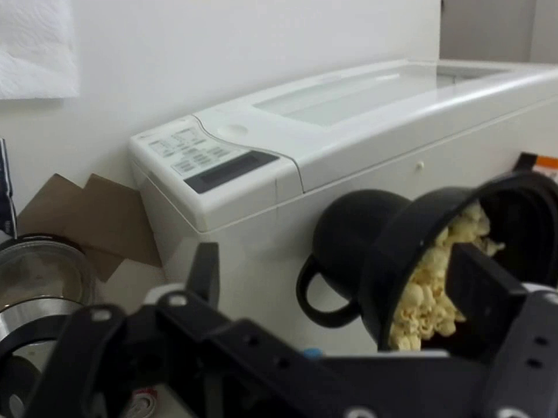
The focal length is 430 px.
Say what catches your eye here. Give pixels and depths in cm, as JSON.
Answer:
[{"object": "bowl", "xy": [390, 258], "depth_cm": 26.9}]

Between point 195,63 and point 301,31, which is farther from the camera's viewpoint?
point 301,31

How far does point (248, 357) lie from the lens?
85 mm

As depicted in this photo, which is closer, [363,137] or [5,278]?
[363,137]

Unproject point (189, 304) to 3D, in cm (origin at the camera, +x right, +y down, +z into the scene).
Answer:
(-2.4, 2.5, 11.2)

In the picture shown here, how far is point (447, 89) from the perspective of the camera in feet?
1.66

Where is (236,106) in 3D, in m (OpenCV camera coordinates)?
(-0.061, -0.144, 0.597)

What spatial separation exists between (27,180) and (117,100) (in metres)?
0.16

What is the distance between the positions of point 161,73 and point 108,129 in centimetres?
10.8

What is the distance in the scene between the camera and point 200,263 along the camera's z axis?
5.40 inches

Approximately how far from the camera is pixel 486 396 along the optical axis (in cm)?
7.6

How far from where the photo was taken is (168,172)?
0.42 meters

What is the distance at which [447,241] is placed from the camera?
1.043ft

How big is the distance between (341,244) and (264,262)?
0.265ft

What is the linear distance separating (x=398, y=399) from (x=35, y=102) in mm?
575

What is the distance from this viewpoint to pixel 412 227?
26.7 cm

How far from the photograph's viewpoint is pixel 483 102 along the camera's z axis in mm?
475

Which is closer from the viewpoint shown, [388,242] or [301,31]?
[388,242]
